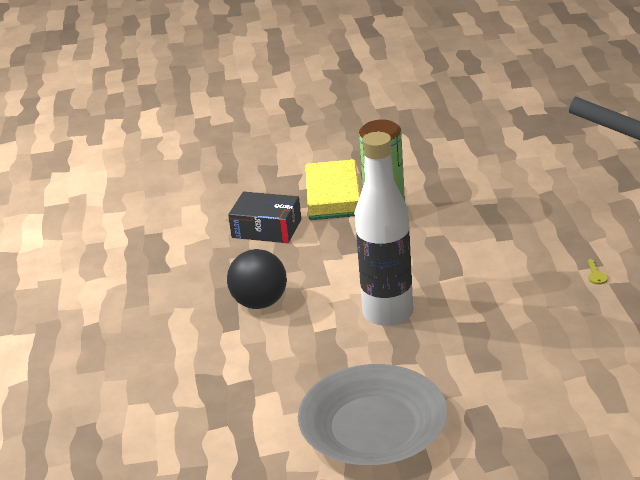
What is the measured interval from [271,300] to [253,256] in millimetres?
56

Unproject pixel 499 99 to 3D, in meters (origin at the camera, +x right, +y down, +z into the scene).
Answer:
(0.272, -0.213, 1.850)

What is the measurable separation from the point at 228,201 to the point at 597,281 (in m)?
0.517

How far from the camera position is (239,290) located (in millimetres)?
1423

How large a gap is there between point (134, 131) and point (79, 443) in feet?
2.258

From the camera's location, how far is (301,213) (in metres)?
1.630

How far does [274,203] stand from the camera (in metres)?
1.585

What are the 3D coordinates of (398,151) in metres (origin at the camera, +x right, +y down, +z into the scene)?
(0.098, -0.111, 1.530)

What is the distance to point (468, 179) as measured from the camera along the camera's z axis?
1.666 metres

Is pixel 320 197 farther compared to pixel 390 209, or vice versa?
pixel 320 197

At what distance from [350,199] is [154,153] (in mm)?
356

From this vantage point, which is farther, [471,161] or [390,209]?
[471,161]

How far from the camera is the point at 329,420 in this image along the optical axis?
1279mm

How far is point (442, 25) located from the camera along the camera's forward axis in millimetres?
2090

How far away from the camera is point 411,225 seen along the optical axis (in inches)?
62.33

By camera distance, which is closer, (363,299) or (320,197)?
(363,299)

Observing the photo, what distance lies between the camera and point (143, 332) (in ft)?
4.729
